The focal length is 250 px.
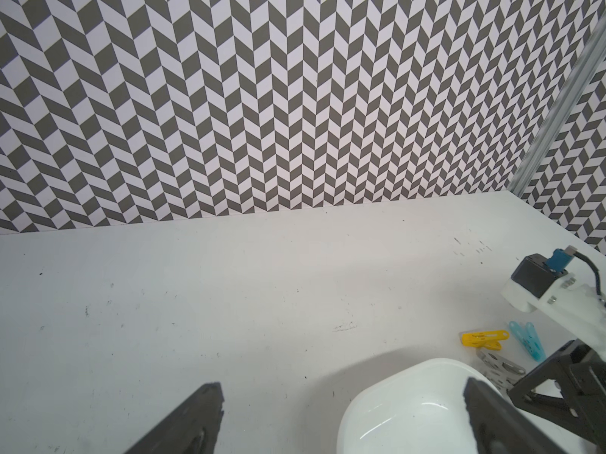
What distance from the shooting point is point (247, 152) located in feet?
1.60

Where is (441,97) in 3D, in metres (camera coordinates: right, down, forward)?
(0.294, -0.255, 0.523)

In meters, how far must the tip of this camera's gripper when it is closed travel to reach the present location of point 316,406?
0.21

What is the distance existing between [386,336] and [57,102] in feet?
1.75

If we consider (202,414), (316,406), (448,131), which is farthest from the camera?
(448,131)

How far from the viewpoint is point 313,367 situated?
11.64 inches

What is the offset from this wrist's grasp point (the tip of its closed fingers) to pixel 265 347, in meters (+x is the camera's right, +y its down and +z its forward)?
(-0.054, 0.086, 0.221)

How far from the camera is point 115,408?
264 mm

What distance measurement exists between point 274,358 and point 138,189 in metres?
0.36

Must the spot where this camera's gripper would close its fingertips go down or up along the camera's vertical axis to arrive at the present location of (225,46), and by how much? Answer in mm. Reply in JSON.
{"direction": "up", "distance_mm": 301}

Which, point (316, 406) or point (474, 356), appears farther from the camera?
point (474, 356)

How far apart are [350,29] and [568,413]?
1.743 feet

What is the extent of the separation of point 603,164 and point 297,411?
79.9cm

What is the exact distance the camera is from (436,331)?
13.24 inches

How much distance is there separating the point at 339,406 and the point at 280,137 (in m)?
0.41

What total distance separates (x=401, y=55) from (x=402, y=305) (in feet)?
1.37

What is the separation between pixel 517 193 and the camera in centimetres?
71.3

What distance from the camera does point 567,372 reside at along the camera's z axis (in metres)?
0.18

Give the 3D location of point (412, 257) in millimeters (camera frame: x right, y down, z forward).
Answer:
(203, 53, 451)

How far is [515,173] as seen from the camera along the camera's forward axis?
2.296 feet

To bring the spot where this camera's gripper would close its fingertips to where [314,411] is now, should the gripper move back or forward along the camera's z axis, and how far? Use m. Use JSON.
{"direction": "forward", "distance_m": 0.168}

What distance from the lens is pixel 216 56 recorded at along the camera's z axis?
15.78 inches

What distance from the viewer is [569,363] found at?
0.18 metres

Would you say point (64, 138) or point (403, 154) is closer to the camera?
point (64, 138)

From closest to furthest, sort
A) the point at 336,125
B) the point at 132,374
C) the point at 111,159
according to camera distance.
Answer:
the point at 132,374 < the point at 111,159 < the point at 336,125

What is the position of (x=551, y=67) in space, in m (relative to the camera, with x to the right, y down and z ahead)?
(0.560, -0.339, 0.539)
